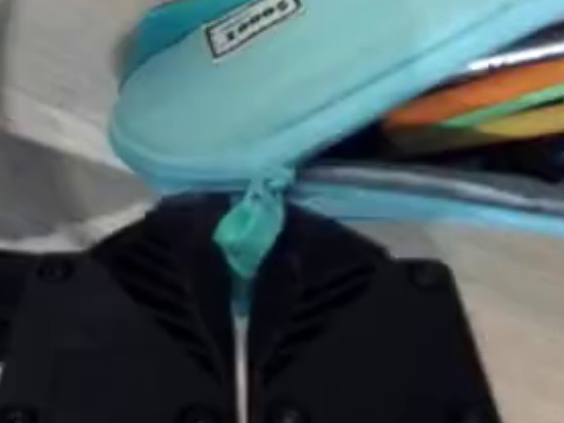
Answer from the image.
Of the surface at column 207, row 76 and the surface at column 532, row 101, nearest the camera position is the surface at column 207, row 76.
Of the pair the surface at column 131, row 39 and the surface at column 287, row 39, the one farther out is the surface at column 131, row 39.
The range from the camera to the surface at column 92, row 84 is 28.3 cm.
The surface at column 287, row 39 and the surface at column 158, row 45 are 5.8 cm apart.
Seen from the camera, the surface at column 309, row 27 lies at a depth of 22.4 cm.
The surface at column 92, row 84 and the surface at column 309, row 27 sit about 10.1 cm from each other.
The surface at column 158, row 45 lies at roughly 25.9 cm from the camera.
